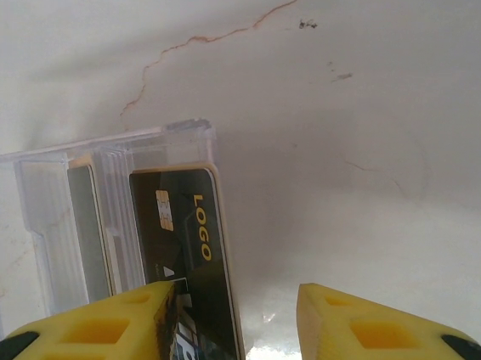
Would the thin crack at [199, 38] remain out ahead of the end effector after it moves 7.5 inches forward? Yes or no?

no

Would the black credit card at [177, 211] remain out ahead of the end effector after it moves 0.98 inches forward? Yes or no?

no

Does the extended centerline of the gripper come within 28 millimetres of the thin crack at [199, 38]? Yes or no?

no

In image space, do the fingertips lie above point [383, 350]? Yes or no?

yes

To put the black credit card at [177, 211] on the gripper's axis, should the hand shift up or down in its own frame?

up

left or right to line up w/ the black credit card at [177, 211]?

left

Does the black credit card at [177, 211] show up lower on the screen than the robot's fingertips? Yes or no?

no

